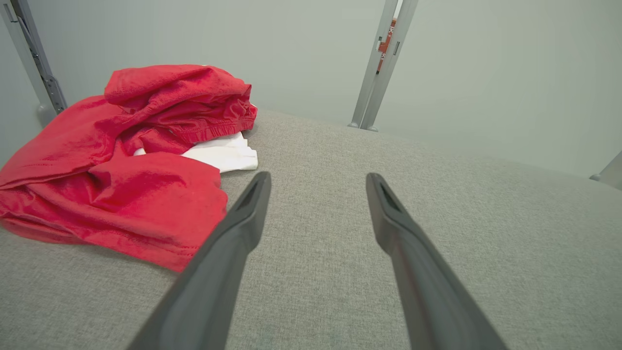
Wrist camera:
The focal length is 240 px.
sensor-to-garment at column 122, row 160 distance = 20.6 cm
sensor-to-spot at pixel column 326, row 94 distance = 74.5 cm
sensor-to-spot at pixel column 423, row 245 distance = 7.3 cm
